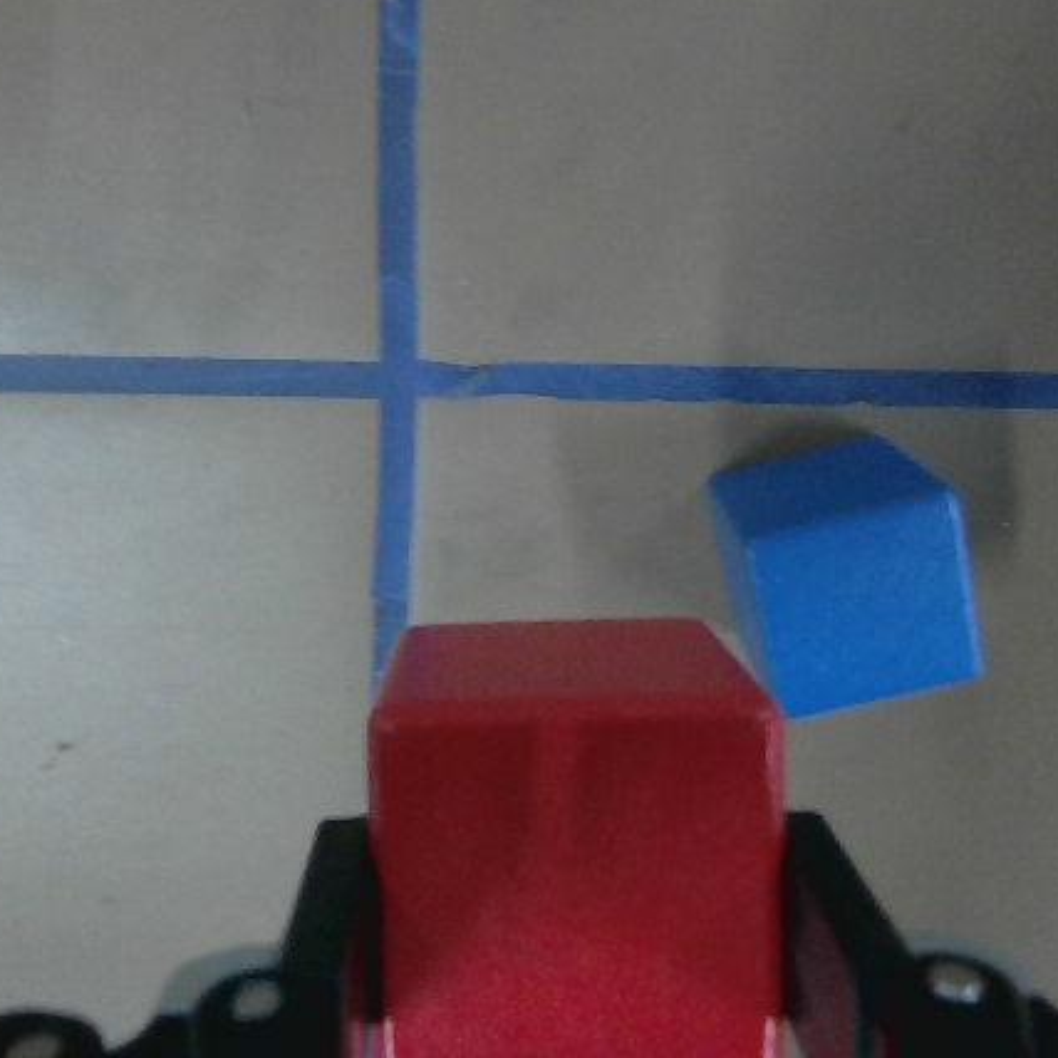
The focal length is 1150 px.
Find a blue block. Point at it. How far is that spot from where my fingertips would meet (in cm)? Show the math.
Where the fingertips would meet: pixel (567, 878), depth: about 16.0 cm
Blue block: pixel (843, 551), depth: about 26.3 cm
Ahead = object depth - fingertip depth = 26.3 - 16.0 = 10.3 cm
Right of the fingertips: about 7.0 cm
Down from the fingertips: about -3.8 cm
Distance = sqrt(ahead^2 + right^2 + down^2) = sqrt(10.3^2 + 7.0^2 + (-3.8)^2) = 13.0 cm
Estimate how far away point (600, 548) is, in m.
0.315
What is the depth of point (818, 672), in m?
0.270
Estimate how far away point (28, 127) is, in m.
0.283
